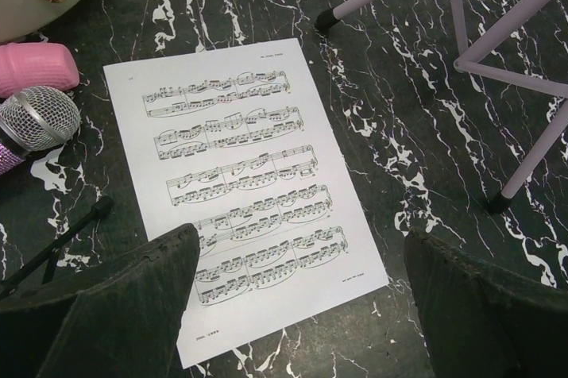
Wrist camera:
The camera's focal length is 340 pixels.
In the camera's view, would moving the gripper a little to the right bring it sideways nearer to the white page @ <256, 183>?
no
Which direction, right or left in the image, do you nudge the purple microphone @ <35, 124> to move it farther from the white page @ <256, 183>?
left
